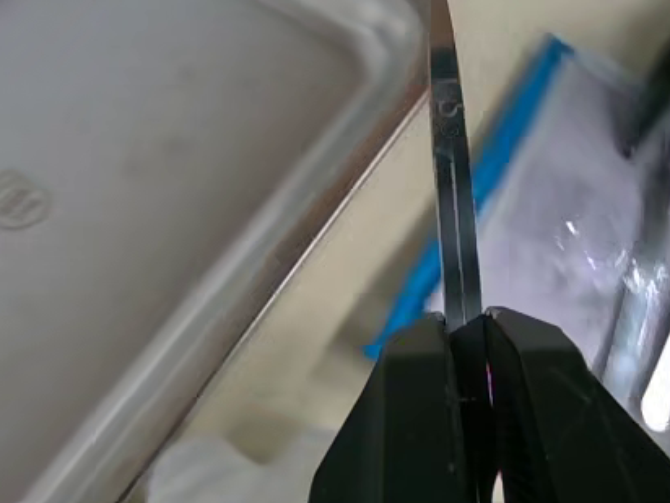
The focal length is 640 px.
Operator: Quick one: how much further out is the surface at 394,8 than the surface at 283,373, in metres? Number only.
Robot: 0.062
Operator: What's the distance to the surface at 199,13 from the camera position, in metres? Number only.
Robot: 0.284
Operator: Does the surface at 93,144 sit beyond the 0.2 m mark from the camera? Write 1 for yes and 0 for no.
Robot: 1
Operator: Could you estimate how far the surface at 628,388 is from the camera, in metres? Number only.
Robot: 0.203
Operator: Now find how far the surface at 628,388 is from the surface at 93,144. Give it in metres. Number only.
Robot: 0.212
